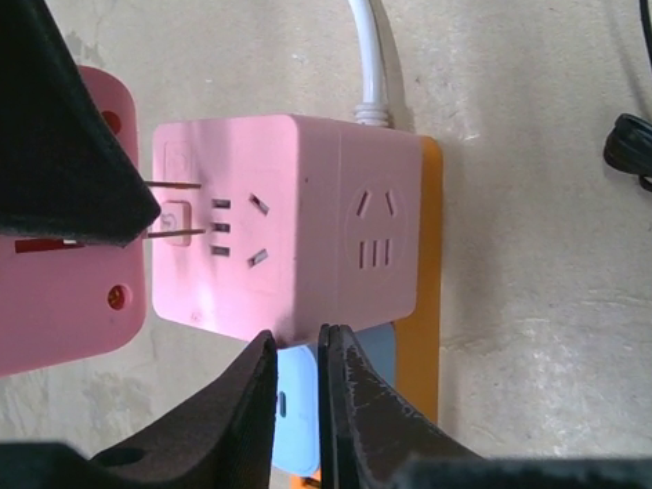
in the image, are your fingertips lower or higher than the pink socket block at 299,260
Lower.

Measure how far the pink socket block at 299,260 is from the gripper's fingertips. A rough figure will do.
Approximately 2 centimeters.

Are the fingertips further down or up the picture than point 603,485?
Up.

